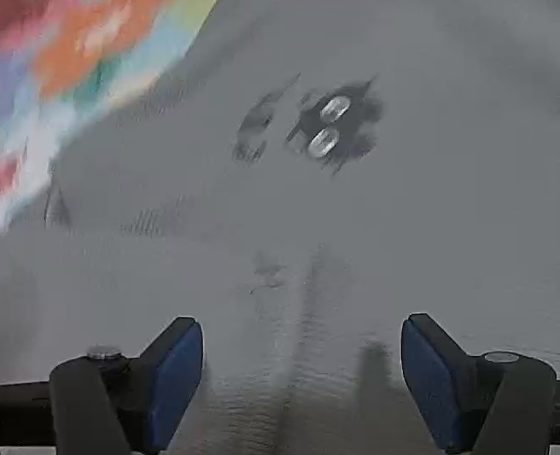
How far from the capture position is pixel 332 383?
214 millimetres

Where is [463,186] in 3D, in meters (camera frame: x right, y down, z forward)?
(0.072, -0.016, 0.244)

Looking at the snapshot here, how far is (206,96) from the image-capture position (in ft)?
1.166

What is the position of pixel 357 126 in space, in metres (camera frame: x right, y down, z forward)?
(0.036, -0.047, 0.292)

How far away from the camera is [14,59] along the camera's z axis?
0.603 meters

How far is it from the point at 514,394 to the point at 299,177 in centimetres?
21.0

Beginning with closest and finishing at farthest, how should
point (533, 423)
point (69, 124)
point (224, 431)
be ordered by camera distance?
point (533, 423), point (224, 431), point (69, 124)

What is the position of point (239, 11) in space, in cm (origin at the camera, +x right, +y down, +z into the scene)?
(-2.7, -13.8, 39.2)

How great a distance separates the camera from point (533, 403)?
0.082 m

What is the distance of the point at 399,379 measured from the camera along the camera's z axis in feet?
0.669

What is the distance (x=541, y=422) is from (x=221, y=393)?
0.535 feet

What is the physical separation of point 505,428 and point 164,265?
0.715ft

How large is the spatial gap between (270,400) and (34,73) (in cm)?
46.0

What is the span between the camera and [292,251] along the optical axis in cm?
26.2

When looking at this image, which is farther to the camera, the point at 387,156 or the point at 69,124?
the point at 69,124

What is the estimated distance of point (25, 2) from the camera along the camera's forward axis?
726 mm

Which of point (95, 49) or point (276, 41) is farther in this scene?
point (95, 49)

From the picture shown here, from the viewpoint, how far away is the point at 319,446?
0.201 m

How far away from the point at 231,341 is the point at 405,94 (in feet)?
0.465

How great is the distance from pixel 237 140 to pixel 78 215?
0.316 feet

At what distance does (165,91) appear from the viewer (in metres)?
0.371

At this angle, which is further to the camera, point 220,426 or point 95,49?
point 95,49

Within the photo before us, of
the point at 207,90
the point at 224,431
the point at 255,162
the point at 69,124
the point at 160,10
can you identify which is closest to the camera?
the point at 224,431
